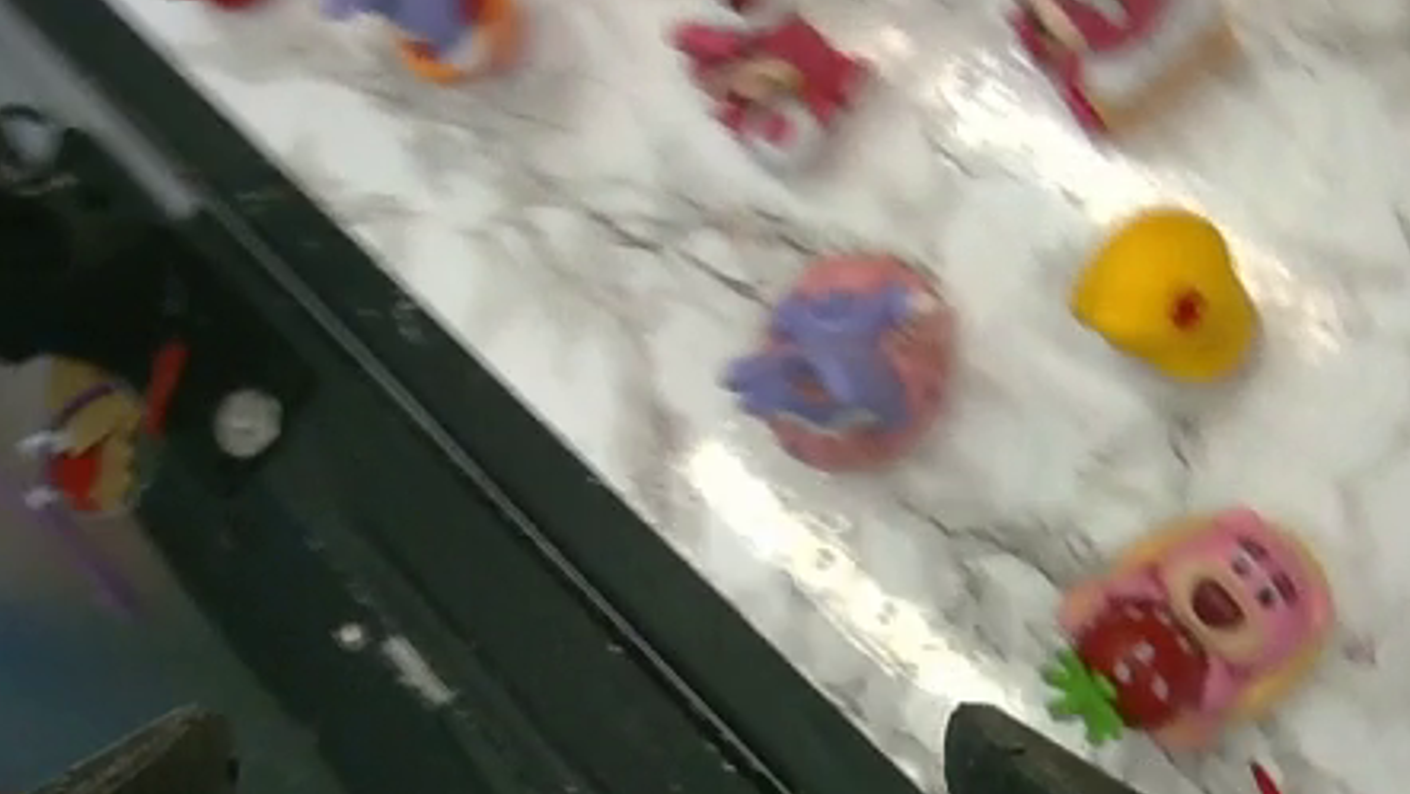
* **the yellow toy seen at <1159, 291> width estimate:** 33 mm.
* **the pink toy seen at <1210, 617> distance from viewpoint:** 296 mm.
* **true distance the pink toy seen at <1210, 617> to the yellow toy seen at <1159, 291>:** 77 mm.
